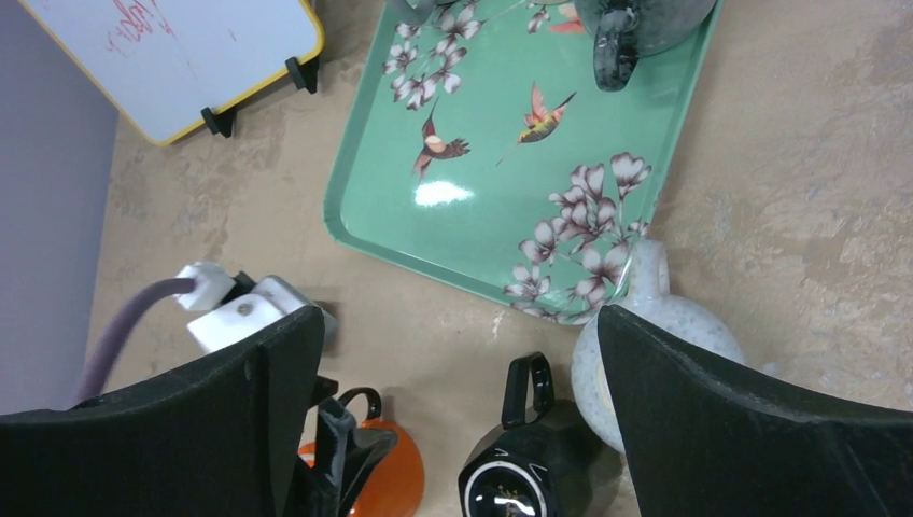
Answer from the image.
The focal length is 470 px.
Robot hand: nearer to the black mug near (541, 469) or to the green tray near (518, 228)?
Answer:
the black mug
whats the distance gripper tips -> the white speckled mug near (670, 311)
Measure in centimetres.
Answer:
15.1 centimetres
If I wanted my jaws lined up with the dark grey mug near (635, 27), how far would I slide sideways in centimetres?
Answer:
right 10.9 centimetres
Depth to the dark grey mug near (635, 27), please. Measure in centimetres.
Answer:
29.2 centimetres
